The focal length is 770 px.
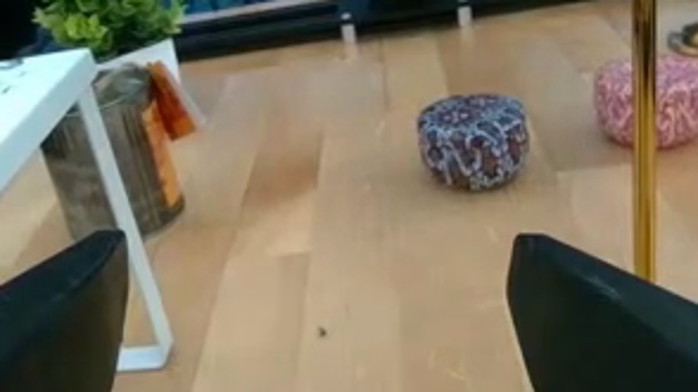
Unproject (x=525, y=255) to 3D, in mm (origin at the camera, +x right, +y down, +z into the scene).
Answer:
(23, 8, 107)

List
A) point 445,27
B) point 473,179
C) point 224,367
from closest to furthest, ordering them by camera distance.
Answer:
point 224,367
point 473,179
point 445,27

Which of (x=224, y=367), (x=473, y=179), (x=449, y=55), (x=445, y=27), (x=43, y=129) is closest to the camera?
(x=43, y=129)

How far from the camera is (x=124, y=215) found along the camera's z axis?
0.328 meters

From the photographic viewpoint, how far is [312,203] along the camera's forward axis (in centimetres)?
48.5

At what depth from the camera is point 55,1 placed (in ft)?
1.827

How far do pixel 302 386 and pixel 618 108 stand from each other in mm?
258

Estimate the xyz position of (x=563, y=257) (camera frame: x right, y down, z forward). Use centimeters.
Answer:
(2.6, 0.7, 10.0)

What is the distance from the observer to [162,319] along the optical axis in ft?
1.194

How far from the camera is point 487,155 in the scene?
44.8 centimetres

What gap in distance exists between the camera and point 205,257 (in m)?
0.447

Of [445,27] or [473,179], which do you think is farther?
[445,27]

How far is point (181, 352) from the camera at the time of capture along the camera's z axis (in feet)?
1.236

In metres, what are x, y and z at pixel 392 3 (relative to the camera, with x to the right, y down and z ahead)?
(0.041, -0.187, 0.746)

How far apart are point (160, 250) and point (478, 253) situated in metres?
0.186

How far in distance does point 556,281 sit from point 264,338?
0.295 metres

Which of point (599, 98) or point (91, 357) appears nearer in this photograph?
point (91, 357)

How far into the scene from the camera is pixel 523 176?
47.6cm

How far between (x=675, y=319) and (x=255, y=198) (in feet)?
1.408

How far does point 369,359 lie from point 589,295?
274 mm

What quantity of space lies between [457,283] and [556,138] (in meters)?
0.162

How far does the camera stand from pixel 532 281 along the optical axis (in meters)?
0.105

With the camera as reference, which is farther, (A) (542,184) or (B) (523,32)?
(B) (523,32)
